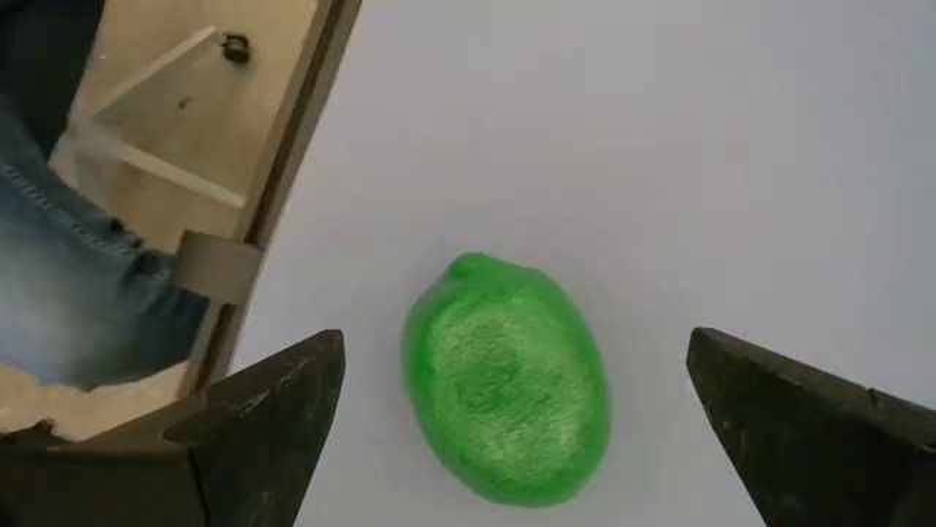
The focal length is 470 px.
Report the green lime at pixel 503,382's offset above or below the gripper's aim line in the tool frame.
2.7 cm down
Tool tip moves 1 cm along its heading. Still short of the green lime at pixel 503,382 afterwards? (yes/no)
Yes
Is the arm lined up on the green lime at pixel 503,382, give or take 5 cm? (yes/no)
Yes
